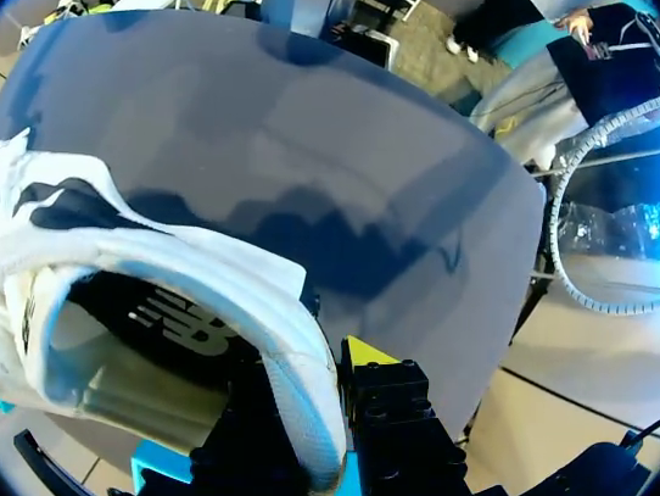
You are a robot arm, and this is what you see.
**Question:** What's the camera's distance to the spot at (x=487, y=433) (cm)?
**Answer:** That's 108.1 centimeters.

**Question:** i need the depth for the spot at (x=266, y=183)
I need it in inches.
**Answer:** The depth is 12.7 inches.

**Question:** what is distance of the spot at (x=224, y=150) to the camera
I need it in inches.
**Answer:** Maybe 12.2 inches.

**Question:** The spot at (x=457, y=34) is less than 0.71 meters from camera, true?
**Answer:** No.

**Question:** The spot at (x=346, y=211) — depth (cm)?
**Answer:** Estimated at 34.7 centimeters.

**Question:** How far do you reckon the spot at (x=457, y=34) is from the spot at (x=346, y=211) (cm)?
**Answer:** roughly 208.1 centimeters

